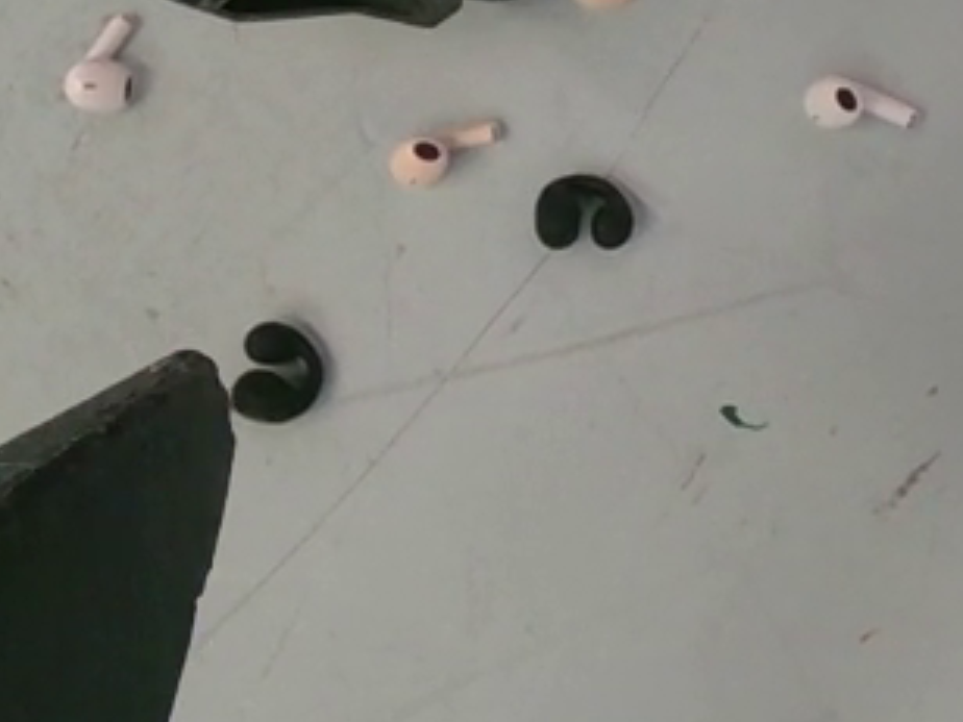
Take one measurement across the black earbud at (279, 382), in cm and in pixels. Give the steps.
Real span ≈ 2.6 cm
Edge pixels: (267, 424), (295, 328)
Apparent span = √((295 − 267)² + (424 − 328)²) = 100 px
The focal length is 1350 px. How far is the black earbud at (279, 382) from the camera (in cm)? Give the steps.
Depth = focal length × real span ÷ apparent span = 1350 × 2.6 ÷ 100 = 35.1 cm
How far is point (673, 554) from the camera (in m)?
0.34
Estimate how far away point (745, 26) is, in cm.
39.1
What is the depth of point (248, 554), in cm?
34.7
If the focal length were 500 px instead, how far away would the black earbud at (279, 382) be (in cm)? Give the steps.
Depth = focal length × real span ÷ apparent span = 500 × 2.6 ÷ 100 = 13.0 cm
